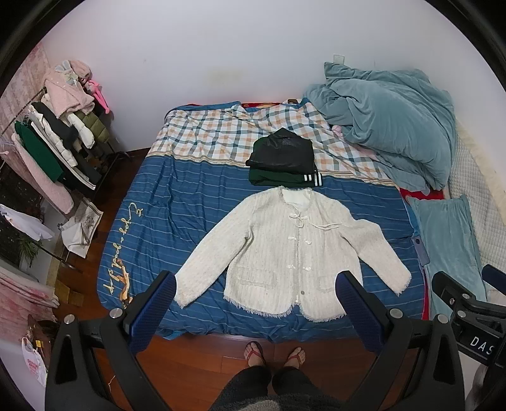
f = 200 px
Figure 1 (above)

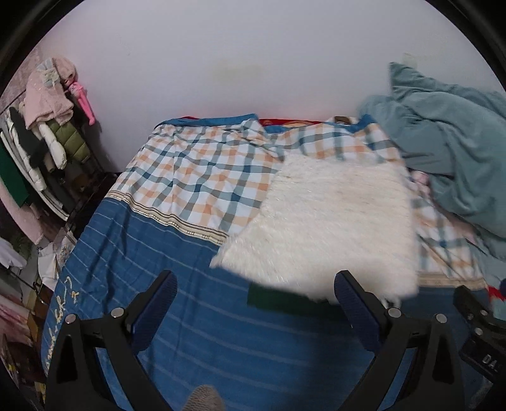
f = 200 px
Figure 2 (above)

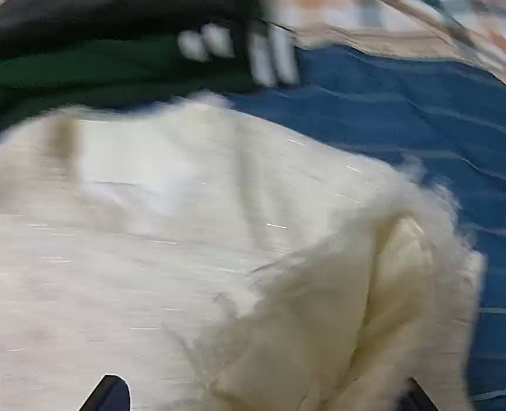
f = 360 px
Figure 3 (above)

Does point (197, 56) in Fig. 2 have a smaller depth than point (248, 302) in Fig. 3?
No
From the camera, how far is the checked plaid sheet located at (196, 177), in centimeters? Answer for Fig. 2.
59.8
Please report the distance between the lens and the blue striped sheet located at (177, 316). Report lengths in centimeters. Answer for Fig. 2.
35.5
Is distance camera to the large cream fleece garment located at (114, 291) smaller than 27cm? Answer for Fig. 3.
Yes
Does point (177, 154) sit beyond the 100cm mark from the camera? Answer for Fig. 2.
No
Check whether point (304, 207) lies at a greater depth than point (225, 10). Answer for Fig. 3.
No
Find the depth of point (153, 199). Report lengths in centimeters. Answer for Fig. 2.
56.8
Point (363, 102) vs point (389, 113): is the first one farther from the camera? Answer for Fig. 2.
Yes
